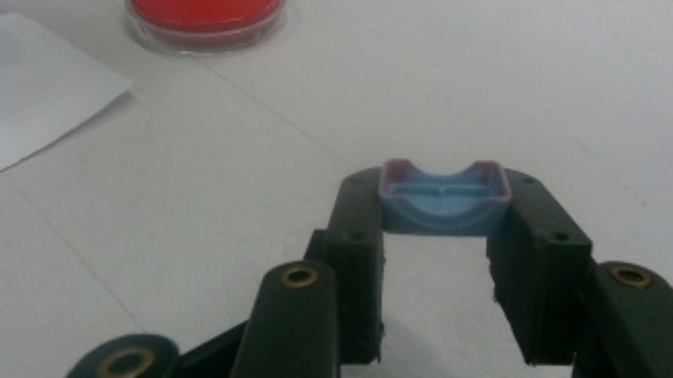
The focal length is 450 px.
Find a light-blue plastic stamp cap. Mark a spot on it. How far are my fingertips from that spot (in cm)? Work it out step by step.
Where the fingertips would meet: at (432, 206), depth ~ 11.2 cm
Light-blue plastic stamp cap: at (440, 200), depth ~ 8.1 cm
Ahead = object depth - fingertip depth = 8.1 - 11.2 = -3.1 cm
Right of the fingertips ~ -0.1 cm
Down from the fingertips ~ -0.3 cm
Total distance = sqrt(ahead**2 + right**2 + down**2) = sqrt((-3.1)**2 + (-0.1)**2 + (-0.3)**2) = 3.1 cm
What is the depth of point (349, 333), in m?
0.066
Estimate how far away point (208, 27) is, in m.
0.214
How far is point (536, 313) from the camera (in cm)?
6.6
